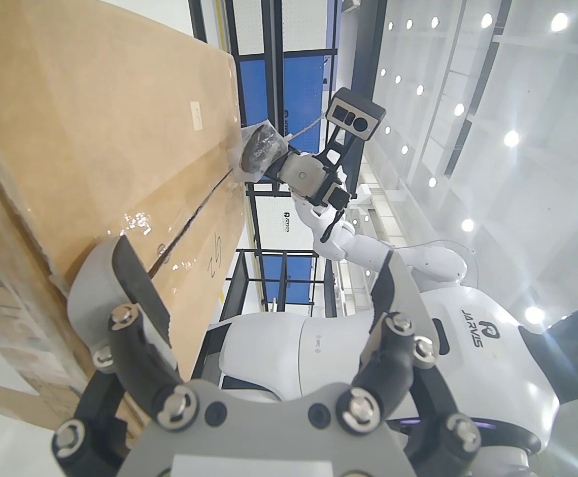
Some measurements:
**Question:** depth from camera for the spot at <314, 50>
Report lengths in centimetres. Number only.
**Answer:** 242.9

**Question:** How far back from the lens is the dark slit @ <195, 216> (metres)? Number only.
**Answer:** 0.196

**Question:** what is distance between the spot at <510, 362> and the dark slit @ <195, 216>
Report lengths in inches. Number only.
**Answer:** 20.2

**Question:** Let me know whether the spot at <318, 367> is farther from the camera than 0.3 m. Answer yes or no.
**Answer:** yes

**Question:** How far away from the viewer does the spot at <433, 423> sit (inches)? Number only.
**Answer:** 2.6

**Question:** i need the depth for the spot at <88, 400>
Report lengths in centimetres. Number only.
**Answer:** 6.4

